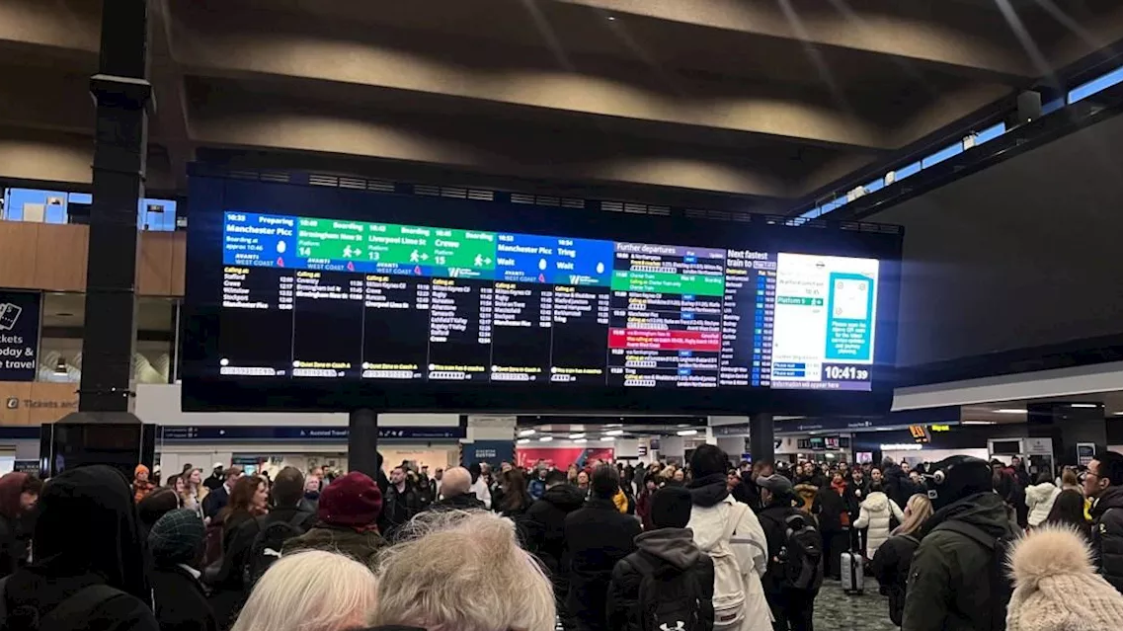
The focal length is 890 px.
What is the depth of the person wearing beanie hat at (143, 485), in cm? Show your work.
Opposite edges: (139, 463), (145, 497)
Real span ≈ 23.7 cm
Span in the image = √((145 - 139)² + (497 - 463)²) = 35 px
Depth = focal length × real span / span in the image = 890 × 23.7 / 35 = 602.7 cm
